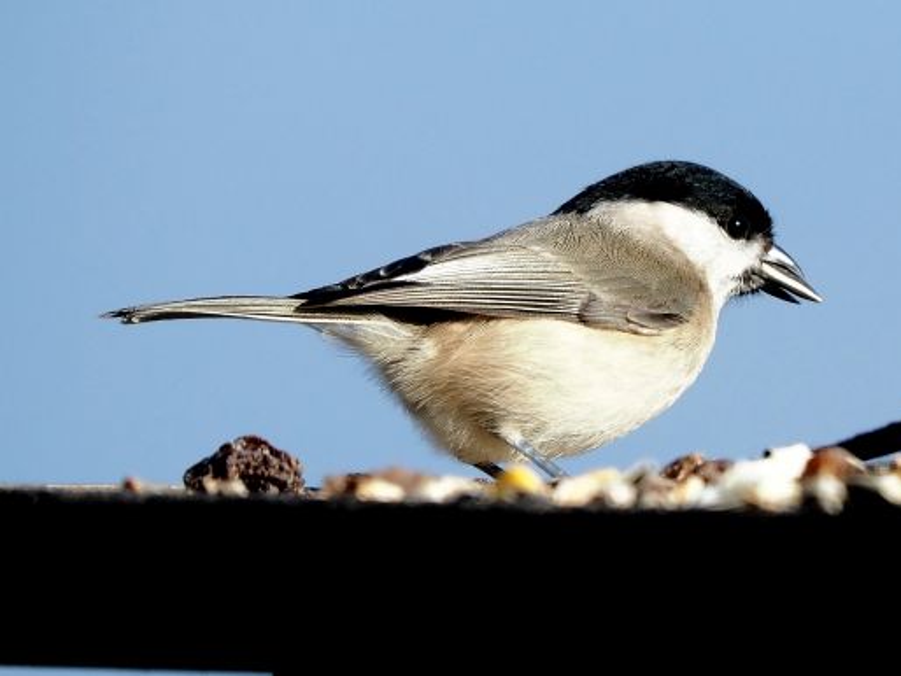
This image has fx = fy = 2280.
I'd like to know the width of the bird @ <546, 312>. It's about 3.8 centimetres across.
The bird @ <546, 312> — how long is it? My estimate is 11.2 centimetres.
